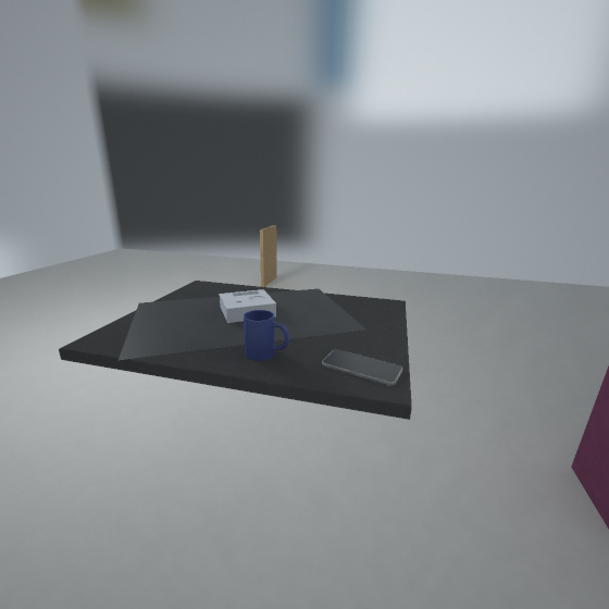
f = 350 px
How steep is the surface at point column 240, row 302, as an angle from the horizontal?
2°
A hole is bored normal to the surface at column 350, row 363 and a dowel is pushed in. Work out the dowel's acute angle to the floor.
90°
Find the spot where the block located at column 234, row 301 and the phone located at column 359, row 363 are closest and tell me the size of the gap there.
250 mm
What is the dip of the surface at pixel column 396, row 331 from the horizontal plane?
0°
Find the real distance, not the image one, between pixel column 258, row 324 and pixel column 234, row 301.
275 mm
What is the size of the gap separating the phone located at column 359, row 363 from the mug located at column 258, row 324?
81 mm
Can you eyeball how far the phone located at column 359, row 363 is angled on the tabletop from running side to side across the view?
29°
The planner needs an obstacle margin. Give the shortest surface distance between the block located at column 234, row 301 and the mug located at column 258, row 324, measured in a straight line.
160 mm
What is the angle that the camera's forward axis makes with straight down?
70°
